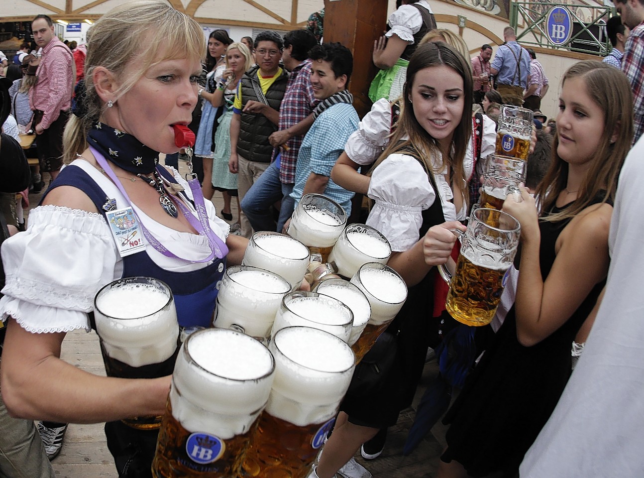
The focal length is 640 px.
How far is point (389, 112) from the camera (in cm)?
168.1
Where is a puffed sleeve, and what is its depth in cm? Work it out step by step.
Location: (400, 199)
Edges: (397, 250), (400, 154)
Size in pixels = sqrt((400 - 397)^2 + (250 - 154)^2) = 96 px
Real size: about 20.8 cm
Depth = focal length * real size / size in pixels = 640 * 20.8 / 96 = 138.7 cm
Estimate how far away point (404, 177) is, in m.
1.364
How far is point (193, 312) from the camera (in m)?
1.049
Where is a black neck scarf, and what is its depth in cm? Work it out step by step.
Location: (122, 149)
Edges: (89, 131), (154, 167)
Size in pixels = sqrt((154 - 89)^2 + (167 - 131)^2) = 74 px
Real size: about 12.0 cm
Depth = focal length * real size / size in pixels = 640 * 12.0 / 74 = 103.8 cm
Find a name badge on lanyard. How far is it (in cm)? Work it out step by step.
Location: (125, 231)
Edges: (117, 209), (134, 253)
Size in pixels = sqrt((134 - 117)^2 + (253 - 209)^2) = 47 px
Real size: about 7.1 cm
Depth = focal length * real size / size in pixels = 640 * 7.1 / 47 = 96.7 cm
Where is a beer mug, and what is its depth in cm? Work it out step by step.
Location: (136, 332)
Edges: (131, 277), (147, 429)
Size in pixels = sqrt((147 - 131)^2 + (429 - 277)^2) = 153 px
Real size: about 20.3 cm
Depth = focal length * real size / size in pixels = 640 * 20.3 / 153 = 84.9 cm
